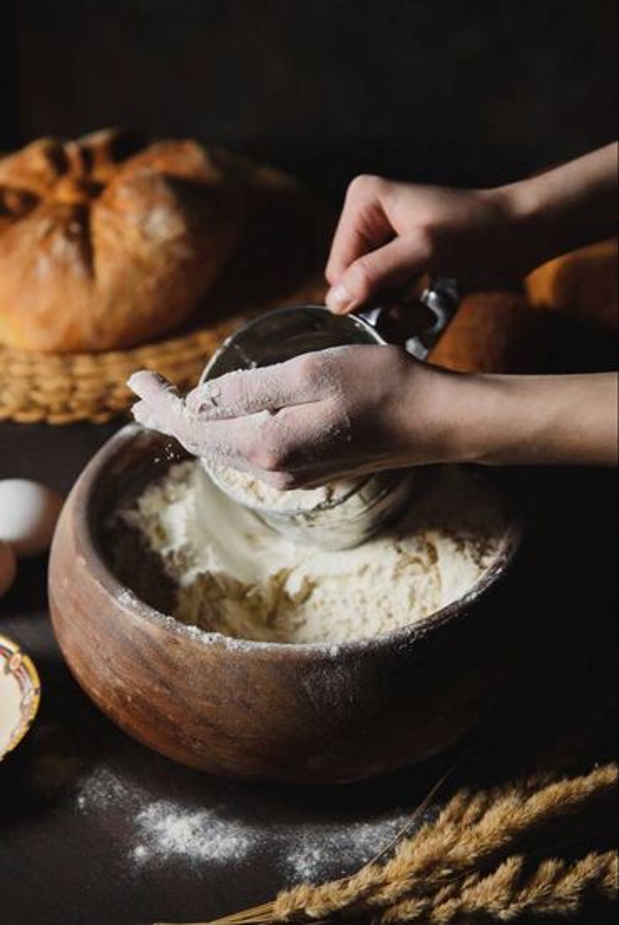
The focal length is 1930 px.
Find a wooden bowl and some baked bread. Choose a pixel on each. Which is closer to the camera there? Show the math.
Wooden bowl: pixel (265, 679), depth ≈ 102.1 cm
Baked bread: pixel (494, 337), depth ≈ 134.8 cm
Depths: 102.1 < 134.8
Closer: wooden bowl
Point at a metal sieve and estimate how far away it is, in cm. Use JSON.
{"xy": [325, 335], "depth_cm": 115.6}
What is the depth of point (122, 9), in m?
1.628
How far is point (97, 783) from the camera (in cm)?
111.6
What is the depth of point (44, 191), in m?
1.503
